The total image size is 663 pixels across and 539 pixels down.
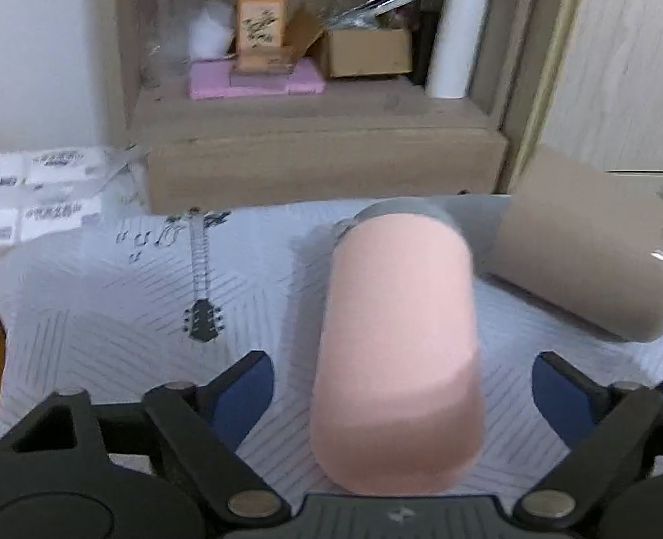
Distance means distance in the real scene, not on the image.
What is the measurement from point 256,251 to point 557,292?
0.16m

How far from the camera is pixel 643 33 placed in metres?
0.49

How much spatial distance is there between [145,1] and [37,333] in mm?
493

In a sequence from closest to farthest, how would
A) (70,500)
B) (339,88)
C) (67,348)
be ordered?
(70,500) → (67,348) → (339,88)

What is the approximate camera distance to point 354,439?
0.477 feet

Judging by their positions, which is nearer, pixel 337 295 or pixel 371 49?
pixel 337 295

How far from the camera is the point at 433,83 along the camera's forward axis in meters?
0.64

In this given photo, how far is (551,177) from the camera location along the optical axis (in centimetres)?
21.8

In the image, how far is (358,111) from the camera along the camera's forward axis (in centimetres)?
59.8

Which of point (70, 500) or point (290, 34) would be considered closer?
point (70, 500)

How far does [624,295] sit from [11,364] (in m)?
0.29

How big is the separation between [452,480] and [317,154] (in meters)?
0.47

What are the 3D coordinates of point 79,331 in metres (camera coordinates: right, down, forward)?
(-0.122, 0.031, 0.219)

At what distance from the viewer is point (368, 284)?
18.2cm

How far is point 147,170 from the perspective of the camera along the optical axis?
0.54m

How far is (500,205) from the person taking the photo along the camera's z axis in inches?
12.46

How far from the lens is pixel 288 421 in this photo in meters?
0.20

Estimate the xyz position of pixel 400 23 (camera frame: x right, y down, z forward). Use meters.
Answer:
(0.094, -0.360, 0.668)

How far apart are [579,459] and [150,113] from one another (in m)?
0.60

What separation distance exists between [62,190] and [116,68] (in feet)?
0.85

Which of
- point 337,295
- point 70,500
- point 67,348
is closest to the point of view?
point 70,500

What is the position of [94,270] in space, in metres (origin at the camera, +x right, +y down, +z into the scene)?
(-0.128, 0.002, 0.248)

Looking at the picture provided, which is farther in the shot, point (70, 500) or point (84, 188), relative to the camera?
point (84, 188)
